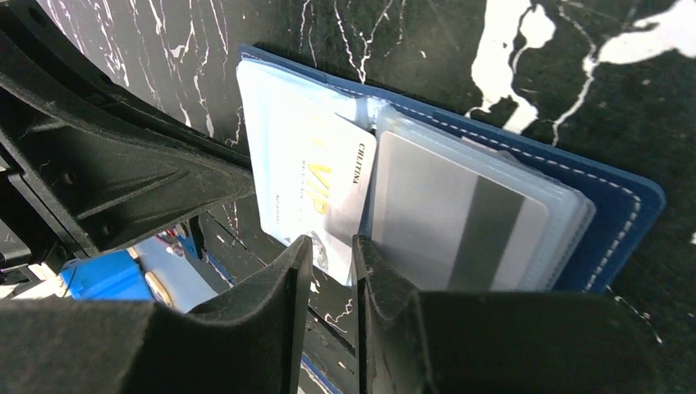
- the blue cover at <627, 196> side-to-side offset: Right: 7.1 cm.
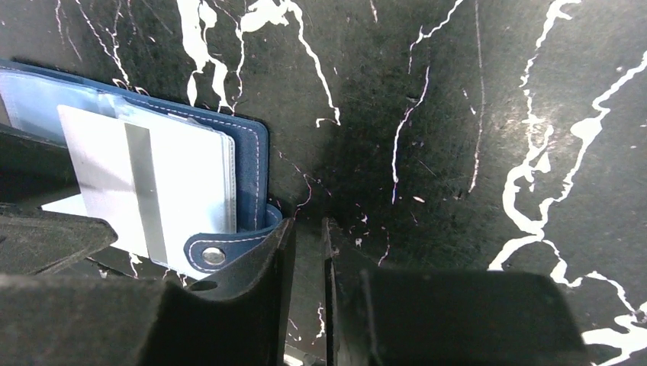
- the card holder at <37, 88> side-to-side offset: Left: 13.3 cm.
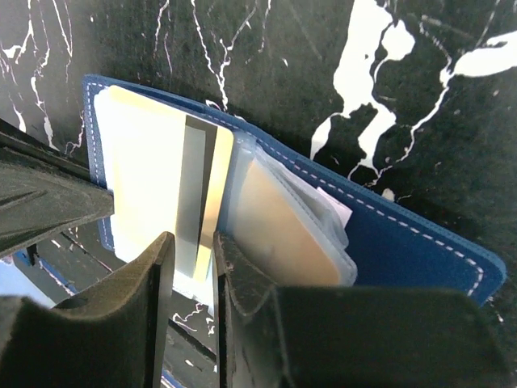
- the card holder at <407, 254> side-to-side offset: Right: 6.5 cm.
